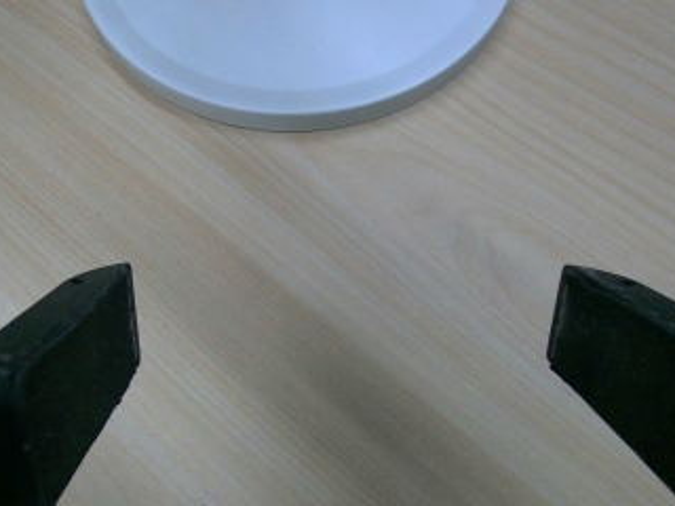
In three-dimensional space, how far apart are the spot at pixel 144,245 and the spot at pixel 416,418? About 121 mm
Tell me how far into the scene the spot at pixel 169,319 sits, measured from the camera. About 168 mm
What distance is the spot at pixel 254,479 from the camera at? About 155 mm
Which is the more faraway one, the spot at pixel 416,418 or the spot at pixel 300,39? The spot at pixel 300,39
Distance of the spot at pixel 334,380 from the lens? About 166 mm
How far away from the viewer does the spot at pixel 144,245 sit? About 176 mm
